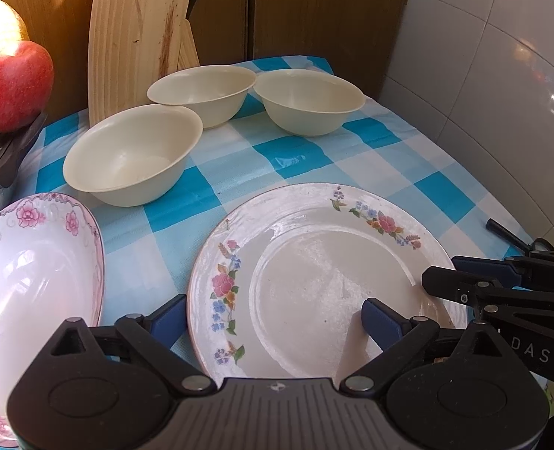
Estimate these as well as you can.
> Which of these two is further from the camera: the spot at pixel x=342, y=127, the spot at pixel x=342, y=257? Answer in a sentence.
Of the spot at pixel x=342, y=127 and the spot at pixel x=342, y=257, the one farther from the camera is the spot at pixel x=342, y=127.
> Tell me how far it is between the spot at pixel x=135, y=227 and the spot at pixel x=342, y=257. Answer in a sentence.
Measured point to point, the spot at pixel x=135, y=227 and the spot at pixel x=342, y=257 are 148 mm apart.
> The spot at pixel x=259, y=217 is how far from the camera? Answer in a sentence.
The camera is separated from the spot at pixel x=259, y=217 by 172 mm.
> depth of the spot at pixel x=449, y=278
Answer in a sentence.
The spot at pixel x=449, y=278 sits 137 mm from the camera.
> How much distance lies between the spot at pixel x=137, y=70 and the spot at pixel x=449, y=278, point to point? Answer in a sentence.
The spot at pixel x=137, y=70 and the spot at pixel x=449, y=278 sit about 356 mm from each other.
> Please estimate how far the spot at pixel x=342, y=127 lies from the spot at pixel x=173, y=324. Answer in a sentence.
The distance separating the spot at pixel x=342, y=127 and the spot at pixel x=173, y=324 is roughly 267 mm.
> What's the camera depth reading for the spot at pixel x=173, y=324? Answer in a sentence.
From the lens, the spot at pixel x=173, y=324 is about 116 mm away.
